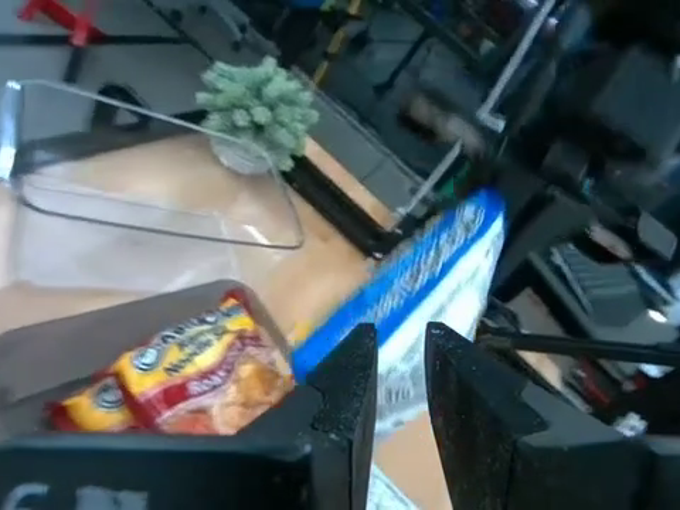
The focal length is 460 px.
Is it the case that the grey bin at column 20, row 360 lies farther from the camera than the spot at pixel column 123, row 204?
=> No
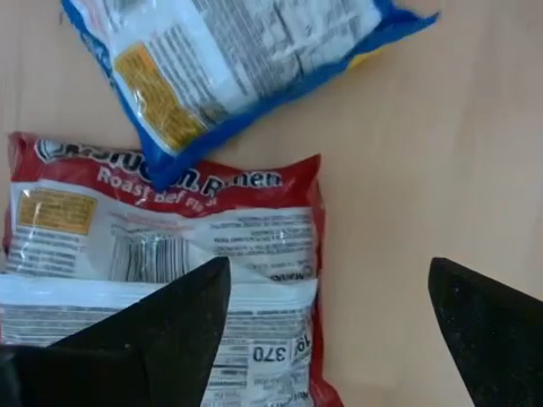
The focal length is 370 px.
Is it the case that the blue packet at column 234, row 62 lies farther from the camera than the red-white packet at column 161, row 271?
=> No
